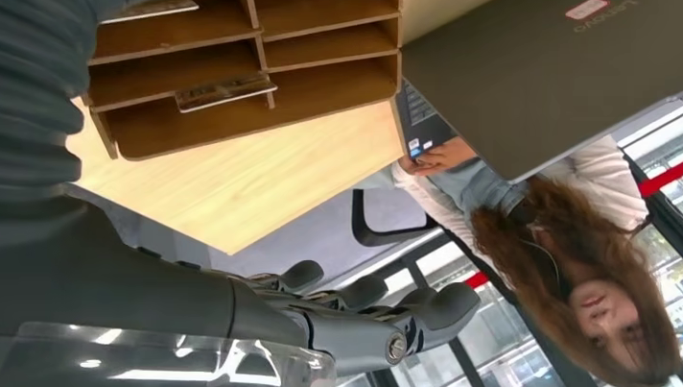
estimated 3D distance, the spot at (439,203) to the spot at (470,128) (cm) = 74.3
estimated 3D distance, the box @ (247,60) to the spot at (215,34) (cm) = 3.0
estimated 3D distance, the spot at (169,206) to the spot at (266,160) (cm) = 13.7
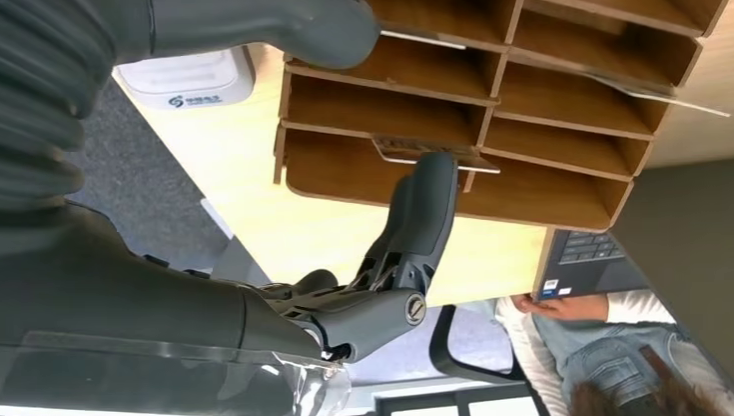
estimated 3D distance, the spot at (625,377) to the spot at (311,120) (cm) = 84.7
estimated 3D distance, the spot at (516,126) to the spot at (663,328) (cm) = 75.8
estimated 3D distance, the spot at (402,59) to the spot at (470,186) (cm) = 8.1
